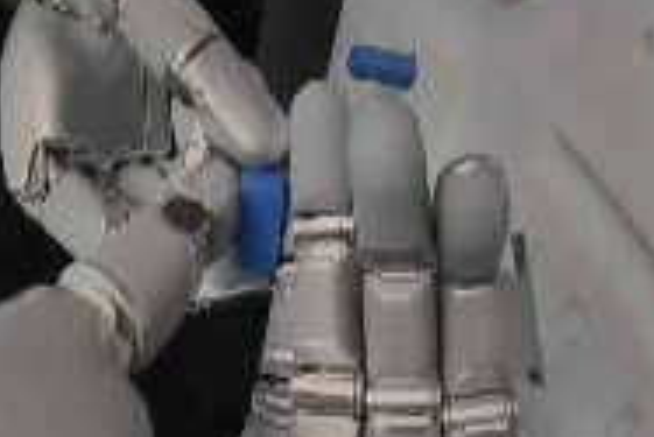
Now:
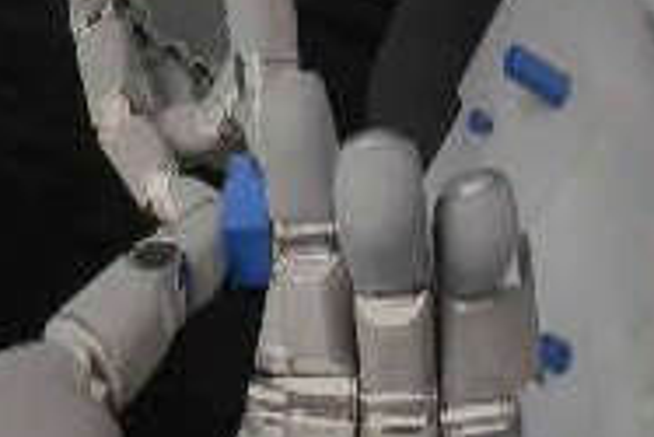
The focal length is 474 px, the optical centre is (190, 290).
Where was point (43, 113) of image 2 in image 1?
out of view
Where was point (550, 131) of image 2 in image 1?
[406, 113]
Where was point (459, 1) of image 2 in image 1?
[308, 27]
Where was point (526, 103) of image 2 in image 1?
[380, 96]
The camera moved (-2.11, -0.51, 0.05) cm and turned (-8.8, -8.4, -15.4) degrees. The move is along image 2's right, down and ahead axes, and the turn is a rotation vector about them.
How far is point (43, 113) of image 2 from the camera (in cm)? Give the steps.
Match in image 1: out of view, so can't triangulate
Depth by eye ~ 100.7 cm
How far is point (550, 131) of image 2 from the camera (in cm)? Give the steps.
Match in image 1: (406, 113)
Lens distortion: too large to triangulate
Depth by eye ~ 21.8 cm
